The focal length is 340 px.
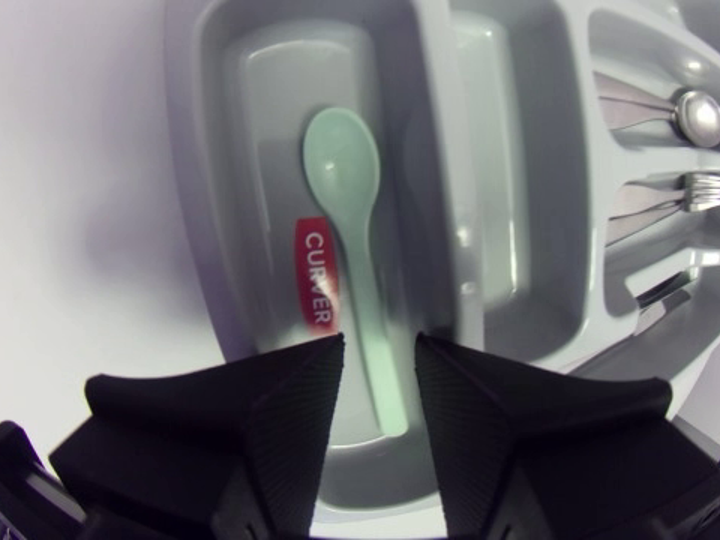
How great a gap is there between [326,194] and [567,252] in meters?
0.08

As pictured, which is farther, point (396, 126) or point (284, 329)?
point (284, 329)

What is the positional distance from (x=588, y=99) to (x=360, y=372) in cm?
13.0

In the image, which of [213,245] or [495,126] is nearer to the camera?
[213,245]

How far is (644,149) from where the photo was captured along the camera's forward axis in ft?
0.37

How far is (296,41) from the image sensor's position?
0.306 feet

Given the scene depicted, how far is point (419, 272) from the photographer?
10.6cm

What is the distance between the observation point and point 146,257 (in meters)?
0.11

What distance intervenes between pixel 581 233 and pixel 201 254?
0.373ft

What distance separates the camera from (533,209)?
11.1 cm

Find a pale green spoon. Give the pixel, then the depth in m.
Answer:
(342, 189), 0.108 m

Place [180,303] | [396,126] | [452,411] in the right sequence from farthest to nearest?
1. [180,303]
2. [396,126]
3. [452,411]

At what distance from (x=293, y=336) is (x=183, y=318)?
43mm

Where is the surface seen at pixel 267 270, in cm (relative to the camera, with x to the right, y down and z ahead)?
(-3.2, 0.0, 11.4)

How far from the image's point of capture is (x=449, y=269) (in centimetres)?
9.0

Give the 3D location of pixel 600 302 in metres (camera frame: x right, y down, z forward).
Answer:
(0.084, 0.013, 0.098)

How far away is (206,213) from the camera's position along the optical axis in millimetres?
81

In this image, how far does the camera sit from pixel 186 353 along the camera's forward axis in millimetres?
121
